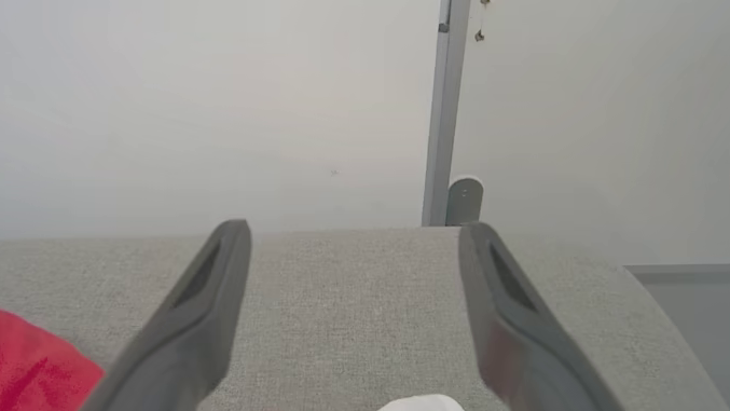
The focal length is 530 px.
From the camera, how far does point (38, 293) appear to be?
35.5 centimetres

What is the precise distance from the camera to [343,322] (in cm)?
34.6

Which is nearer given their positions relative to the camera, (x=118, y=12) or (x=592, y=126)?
(x=118, y=12)

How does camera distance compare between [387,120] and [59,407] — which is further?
[387,120]

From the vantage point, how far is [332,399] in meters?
0.304

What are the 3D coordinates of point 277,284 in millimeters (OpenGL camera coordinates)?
(-59, -53, -367)

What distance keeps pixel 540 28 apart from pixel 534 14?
0.017m

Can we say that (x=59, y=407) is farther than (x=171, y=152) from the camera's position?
No

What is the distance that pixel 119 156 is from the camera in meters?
0.526

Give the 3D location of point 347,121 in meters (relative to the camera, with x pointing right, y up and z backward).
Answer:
(-0.018, 0.085, -0.532)

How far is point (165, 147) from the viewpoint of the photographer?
0.525m

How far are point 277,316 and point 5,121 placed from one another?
1.165ft

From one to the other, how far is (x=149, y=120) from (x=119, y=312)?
0.742 ft

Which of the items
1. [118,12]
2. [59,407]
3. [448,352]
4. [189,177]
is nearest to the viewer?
[59,407]

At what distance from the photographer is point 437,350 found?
33.3 centimetres

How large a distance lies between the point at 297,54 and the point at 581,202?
40.2cm

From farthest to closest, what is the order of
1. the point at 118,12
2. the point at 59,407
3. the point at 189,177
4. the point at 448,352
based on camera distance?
the point at 189,177 > the point at 118,12 > the point at 448,352 > the point at 59,407

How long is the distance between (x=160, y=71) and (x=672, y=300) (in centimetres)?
74.2

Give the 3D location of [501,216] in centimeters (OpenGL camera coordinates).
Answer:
(17.0, -1.3, -67.3)

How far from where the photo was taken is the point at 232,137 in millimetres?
527

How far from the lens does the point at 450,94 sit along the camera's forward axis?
1.807 ft

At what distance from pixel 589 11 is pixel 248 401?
0.471 m

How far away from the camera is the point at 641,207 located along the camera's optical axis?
26.75 inches
